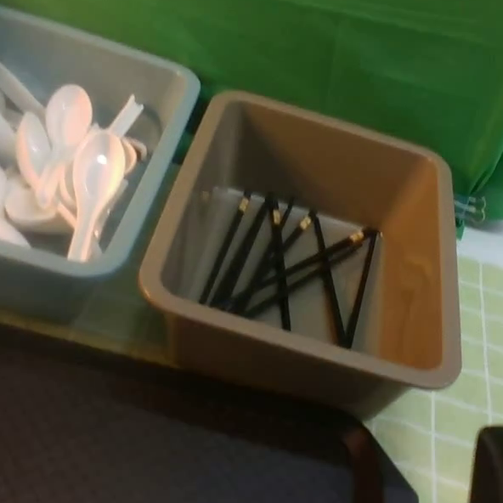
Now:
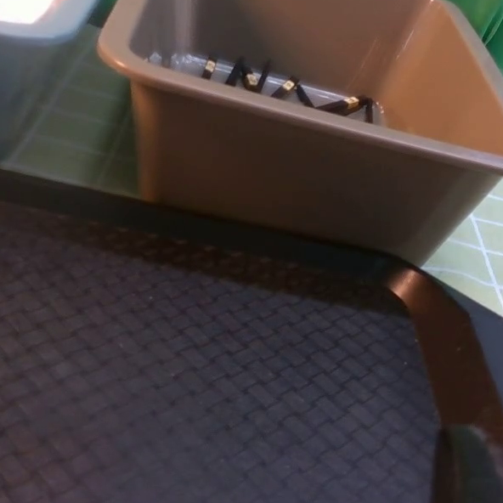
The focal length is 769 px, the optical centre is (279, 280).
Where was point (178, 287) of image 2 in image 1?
[183, 442]
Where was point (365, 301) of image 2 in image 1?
[321, 452]
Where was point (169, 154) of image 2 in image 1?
[186, 342]
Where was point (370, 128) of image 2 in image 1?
[325, 345]
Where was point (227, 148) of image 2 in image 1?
[225, 344]
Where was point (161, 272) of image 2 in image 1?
[173, 428]
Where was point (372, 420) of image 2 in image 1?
out of view
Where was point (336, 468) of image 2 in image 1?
out of view
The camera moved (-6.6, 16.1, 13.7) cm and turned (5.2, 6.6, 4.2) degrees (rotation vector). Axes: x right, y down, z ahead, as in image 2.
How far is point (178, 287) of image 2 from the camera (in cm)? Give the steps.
In image 1: (183, 442)
Lens distortion: small
Corrected for the turn = (183, 442) rotated by (-5.2, -6.6, -4.2) degrees = (103, 531)
Disparity in y = 531 − 287 = 244 px
Pixels from centre = 531 − 280 = 251 px
Depth = (focal length × move down − pixels from centre × move ahead) ÷ disparity = (769 × 16.1 − 251 × 13.7) ÷ 244 = (12380.9 − 3438.7) ÷ 244 = 8942.2 ÷ 244 = 36.6 cm
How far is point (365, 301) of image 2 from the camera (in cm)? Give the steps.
In image 1: (321, 452)
Lens distortion: small
Corrected for the turn = (321, 452) rotated by (-5.2, -6.6, -4.2) degrees = (248, 527)
Disparity in y = 527 − 301 = 226 px
Pixels from centre = 527 − 280 = 247 px
Depth = (focal length × move down − pixels from centre × move ahead) ÷ disparity = (769 × 16.1 − 247 × 13.7) ÷ 226 = (12380.9 − 3383.9) ÷ 226 = 8997 ÷ 226 = 39.8 cm
